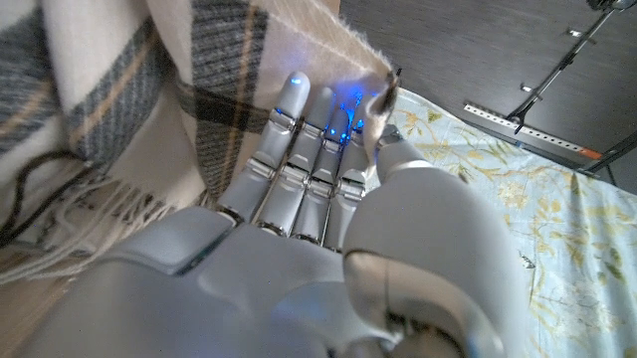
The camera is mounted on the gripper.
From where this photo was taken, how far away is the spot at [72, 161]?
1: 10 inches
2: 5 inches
2

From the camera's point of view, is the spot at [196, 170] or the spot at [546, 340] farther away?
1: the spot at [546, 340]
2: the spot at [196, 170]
1

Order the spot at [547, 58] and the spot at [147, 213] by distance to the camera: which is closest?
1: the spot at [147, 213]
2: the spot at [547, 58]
1

